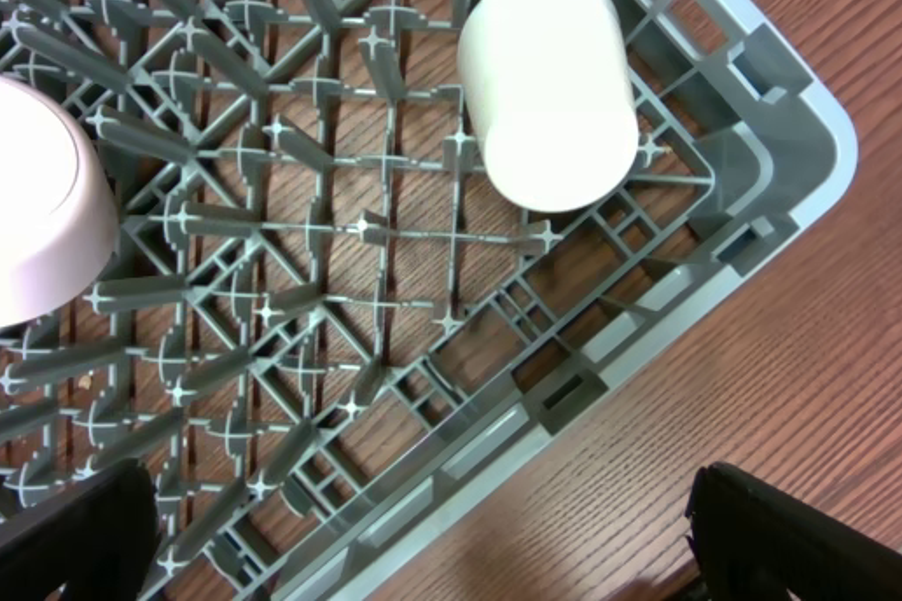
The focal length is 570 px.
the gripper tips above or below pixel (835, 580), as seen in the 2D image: Above.
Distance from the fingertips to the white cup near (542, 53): 17.2 cm.
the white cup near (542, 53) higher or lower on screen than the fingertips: Higher.
